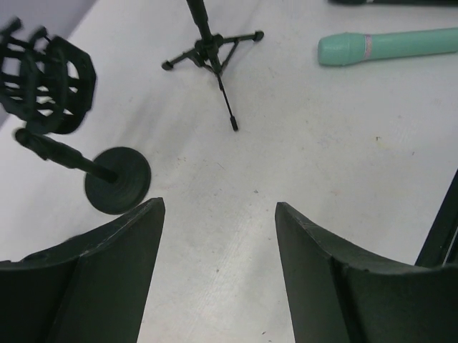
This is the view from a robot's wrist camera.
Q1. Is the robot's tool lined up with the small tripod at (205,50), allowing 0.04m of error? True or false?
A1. false

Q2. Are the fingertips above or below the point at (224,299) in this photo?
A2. above

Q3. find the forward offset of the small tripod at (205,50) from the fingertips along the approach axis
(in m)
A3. 0.301m

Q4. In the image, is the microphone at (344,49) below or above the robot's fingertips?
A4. above

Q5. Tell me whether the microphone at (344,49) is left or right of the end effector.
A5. right

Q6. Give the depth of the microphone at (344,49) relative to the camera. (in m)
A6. 0.407m

